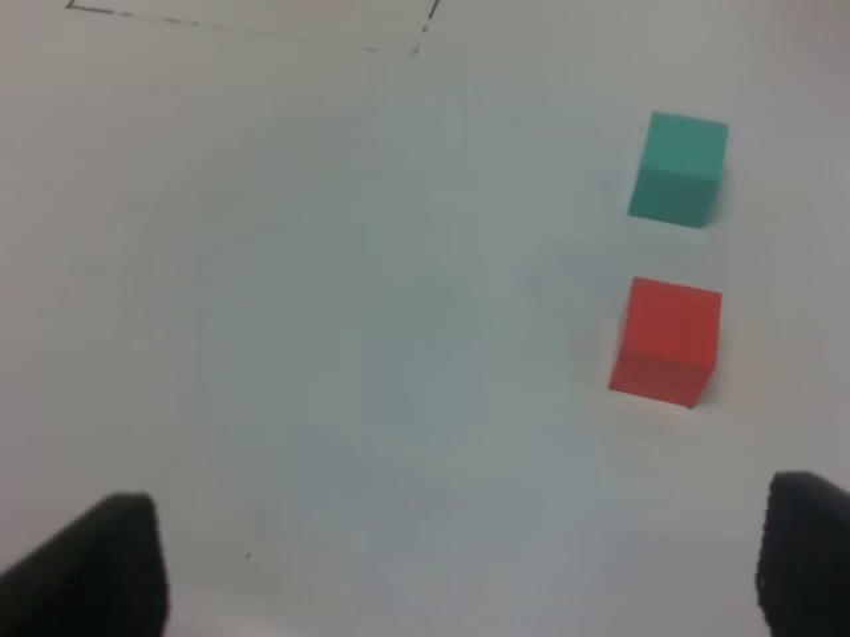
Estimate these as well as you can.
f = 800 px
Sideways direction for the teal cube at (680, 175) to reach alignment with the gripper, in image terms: left.
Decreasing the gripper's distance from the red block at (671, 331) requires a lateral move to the right.
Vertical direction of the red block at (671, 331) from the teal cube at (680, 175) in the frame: down
